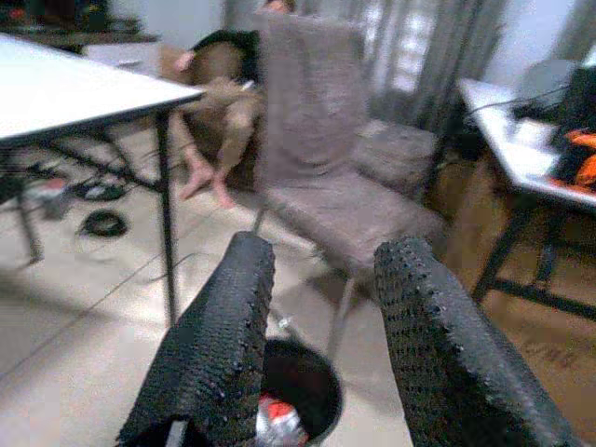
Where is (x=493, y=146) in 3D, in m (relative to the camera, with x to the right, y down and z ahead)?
(0.429, -0.160, 0.825)

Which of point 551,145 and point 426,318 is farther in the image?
point 551,145

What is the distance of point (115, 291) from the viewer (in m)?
1.152

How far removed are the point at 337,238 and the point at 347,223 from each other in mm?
71

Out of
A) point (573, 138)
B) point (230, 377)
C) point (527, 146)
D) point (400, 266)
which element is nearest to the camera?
point (230, 377)

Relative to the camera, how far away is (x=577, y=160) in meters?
0.579

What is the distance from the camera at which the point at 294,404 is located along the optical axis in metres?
0.852

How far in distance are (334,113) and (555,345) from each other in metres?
0.827

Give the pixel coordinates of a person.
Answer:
(220, 103)

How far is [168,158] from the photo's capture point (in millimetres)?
815

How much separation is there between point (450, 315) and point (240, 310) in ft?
0.122

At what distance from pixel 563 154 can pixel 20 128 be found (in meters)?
0.780

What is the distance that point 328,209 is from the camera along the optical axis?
100.2 cm

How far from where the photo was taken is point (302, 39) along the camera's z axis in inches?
39.54

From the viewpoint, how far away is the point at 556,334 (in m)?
0.861

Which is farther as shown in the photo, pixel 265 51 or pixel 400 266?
pixel 265 51

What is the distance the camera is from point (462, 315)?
0.217ft

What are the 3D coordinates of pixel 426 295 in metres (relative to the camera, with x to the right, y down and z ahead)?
(0.025, 0.015, 0.073)
